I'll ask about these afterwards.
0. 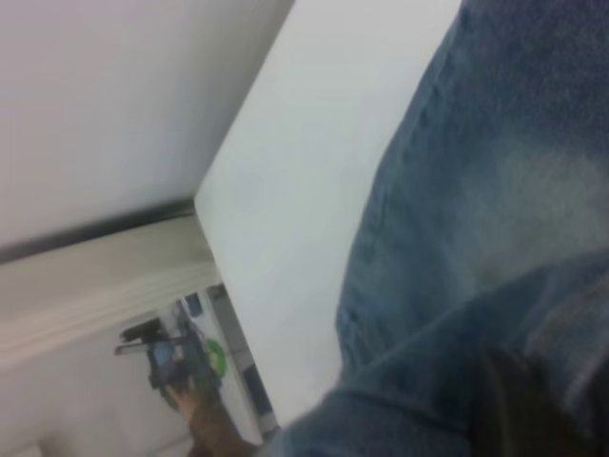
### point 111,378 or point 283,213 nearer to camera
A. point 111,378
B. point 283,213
B. point 283,213

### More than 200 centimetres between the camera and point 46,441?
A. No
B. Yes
B. Yes

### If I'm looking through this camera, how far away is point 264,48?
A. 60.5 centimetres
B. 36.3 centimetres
A. 60.5 centimetres

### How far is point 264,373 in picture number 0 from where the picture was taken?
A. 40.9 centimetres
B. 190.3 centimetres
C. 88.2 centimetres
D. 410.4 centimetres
C. 88.2 centimetres

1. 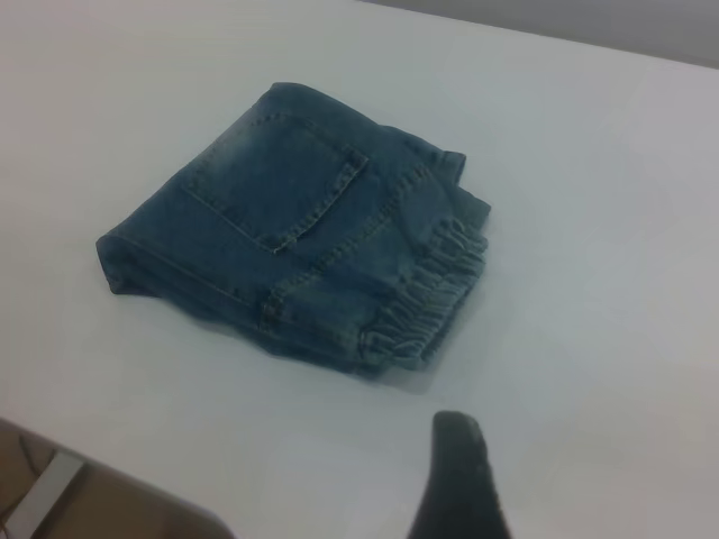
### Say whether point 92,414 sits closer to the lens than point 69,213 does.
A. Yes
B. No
A. Yes

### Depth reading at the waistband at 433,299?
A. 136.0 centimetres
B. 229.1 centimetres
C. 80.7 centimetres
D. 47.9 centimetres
D. 47.9 centimetres

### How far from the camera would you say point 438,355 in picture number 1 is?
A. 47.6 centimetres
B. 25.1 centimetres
A. 47.6 centimetres

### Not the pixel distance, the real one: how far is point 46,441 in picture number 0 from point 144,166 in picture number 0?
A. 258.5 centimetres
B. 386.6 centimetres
A. 258.5 centimetres

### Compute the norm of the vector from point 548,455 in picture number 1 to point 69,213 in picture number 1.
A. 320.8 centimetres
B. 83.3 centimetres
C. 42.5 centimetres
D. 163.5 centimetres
C. 42.5 centimetres

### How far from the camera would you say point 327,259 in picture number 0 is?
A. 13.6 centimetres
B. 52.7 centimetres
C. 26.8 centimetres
B. 52.7 centimetres

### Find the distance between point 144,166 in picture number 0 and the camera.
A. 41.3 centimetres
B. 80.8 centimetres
B. 80.8 centimetres

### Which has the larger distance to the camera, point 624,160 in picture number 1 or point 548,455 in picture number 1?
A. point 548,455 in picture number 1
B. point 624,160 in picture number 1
B. point 624,160 in picture number 1

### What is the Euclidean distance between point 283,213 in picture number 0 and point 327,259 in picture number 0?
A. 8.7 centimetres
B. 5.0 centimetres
A. 8.7 centimetres

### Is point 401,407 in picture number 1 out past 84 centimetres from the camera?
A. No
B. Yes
A. No

